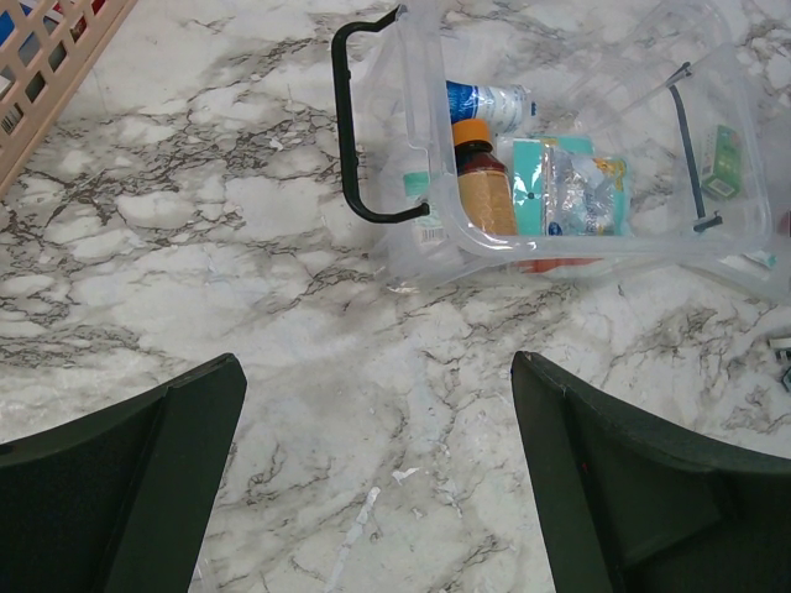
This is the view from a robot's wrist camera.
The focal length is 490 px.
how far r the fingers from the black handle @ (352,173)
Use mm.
Around 118 millimetres, I'd say.
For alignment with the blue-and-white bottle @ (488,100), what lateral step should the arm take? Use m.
Probably 0.07 metres right.
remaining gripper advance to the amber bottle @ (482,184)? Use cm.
17 centimetres forward.
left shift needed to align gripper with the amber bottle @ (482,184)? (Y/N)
N
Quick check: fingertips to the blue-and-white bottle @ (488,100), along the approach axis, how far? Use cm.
Roughly 24 centimetres ahead of the tips.
